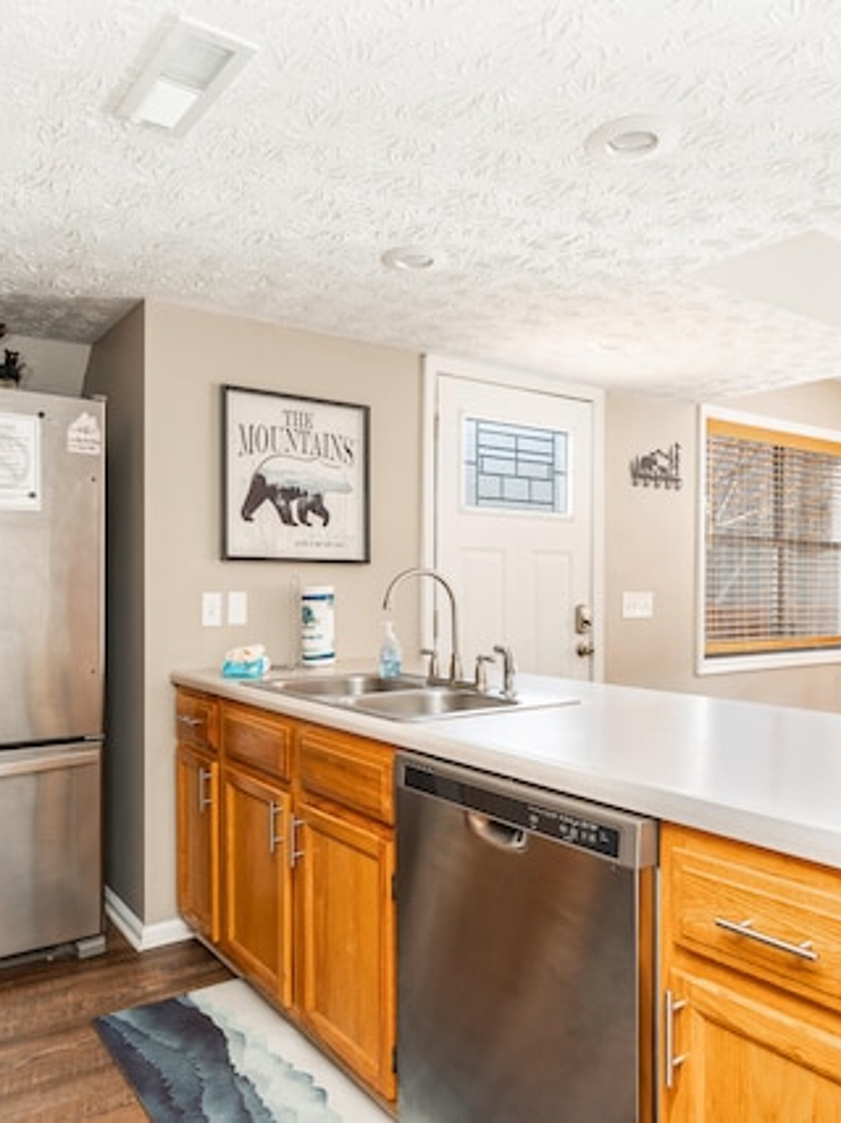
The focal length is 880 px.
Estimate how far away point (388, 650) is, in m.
2.838
